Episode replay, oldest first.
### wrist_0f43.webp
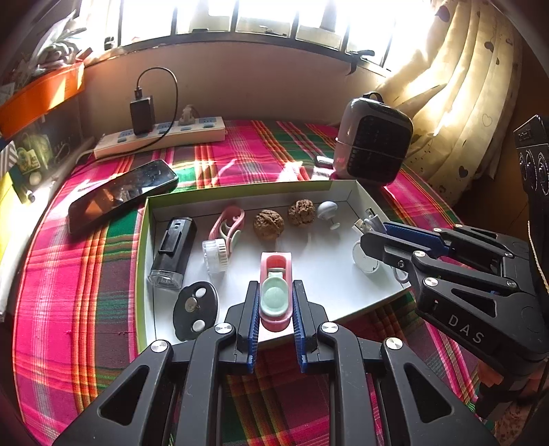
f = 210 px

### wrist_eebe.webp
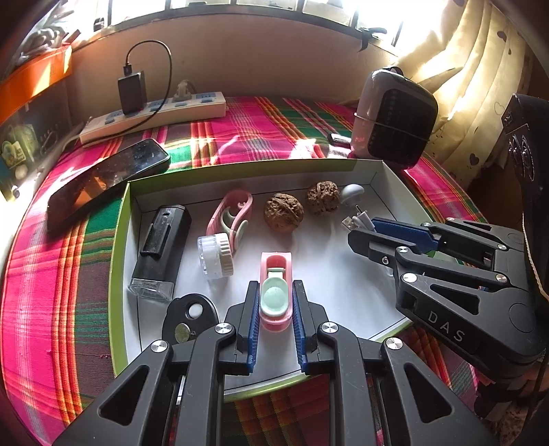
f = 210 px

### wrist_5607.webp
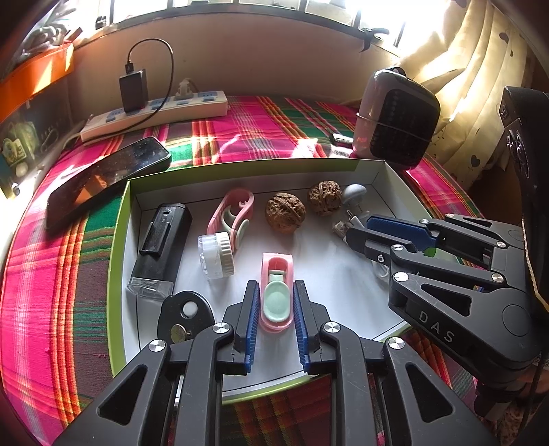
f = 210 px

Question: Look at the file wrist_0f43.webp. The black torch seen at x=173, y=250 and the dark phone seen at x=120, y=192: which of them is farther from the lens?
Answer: The dark phone.

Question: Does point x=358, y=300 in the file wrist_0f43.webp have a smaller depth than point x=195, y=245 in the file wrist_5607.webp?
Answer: No.

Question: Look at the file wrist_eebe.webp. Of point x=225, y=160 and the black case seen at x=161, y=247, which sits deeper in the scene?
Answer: Point x=225, y=160.

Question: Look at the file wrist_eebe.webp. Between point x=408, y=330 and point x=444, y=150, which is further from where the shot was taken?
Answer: Point x=444, y=150.

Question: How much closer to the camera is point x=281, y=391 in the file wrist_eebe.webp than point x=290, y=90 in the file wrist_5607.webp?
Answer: 12.1 in.

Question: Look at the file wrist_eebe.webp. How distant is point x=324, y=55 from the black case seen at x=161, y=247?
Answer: 19.8 in.

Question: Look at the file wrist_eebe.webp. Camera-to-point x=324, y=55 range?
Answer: 13.5 in.

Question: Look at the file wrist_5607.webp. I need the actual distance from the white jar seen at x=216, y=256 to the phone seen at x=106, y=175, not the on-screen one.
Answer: 6.5 in.

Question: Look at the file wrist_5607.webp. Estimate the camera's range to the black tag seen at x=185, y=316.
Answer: 3.7 in.

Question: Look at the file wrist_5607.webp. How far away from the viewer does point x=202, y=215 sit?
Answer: 6.2 in.

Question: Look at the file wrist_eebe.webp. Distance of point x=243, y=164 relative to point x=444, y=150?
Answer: 28.5 in.

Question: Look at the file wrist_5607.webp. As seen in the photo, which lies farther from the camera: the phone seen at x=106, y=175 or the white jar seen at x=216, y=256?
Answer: The phone.

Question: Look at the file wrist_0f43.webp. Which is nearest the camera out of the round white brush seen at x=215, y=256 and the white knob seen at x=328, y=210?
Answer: The round white brush.

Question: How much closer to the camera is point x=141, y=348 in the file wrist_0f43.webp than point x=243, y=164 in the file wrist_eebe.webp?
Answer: 2.4 in.

